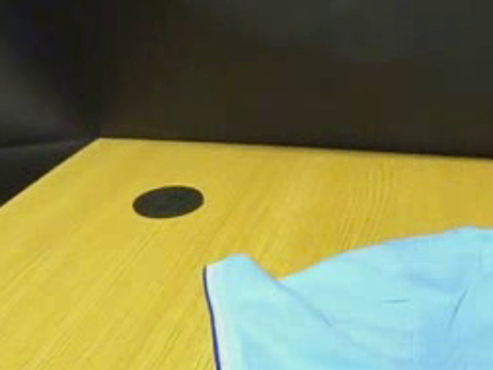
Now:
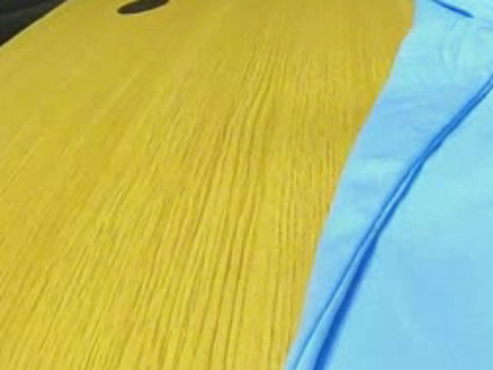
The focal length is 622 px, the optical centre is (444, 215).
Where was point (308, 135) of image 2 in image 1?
out of view
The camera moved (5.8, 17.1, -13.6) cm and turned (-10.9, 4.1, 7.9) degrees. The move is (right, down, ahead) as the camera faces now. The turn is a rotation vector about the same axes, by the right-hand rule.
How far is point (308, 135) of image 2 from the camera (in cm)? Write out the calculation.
In image 1: out of view, so can't triangulate
Estimated depth: about 31.5 cm
